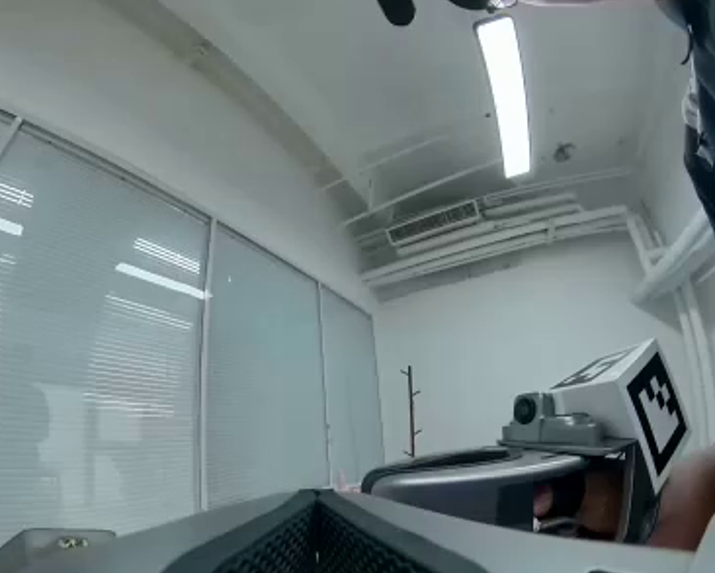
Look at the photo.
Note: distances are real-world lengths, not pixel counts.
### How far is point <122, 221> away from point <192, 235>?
0.39 meters.

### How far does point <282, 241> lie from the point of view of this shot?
2.12 meters.

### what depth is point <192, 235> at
1.43 meters.

